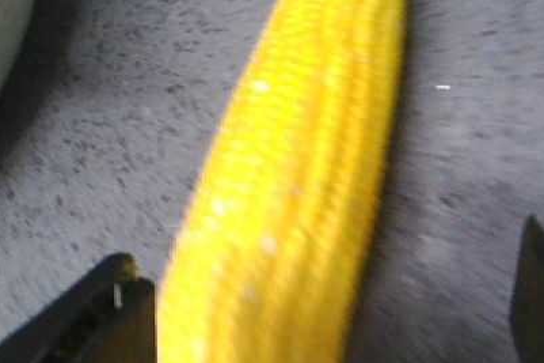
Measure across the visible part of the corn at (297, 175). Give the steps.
True size ≈ 5.0 cm
Opposite edges: (208, 156), (377, 192)
Size in the image = √((377 − 208)² + (192 − 156)²) = 173 px
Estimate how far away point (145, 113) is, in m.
0.249
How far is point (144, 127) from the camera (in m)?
0.247
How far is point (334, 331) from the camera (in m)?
0.177
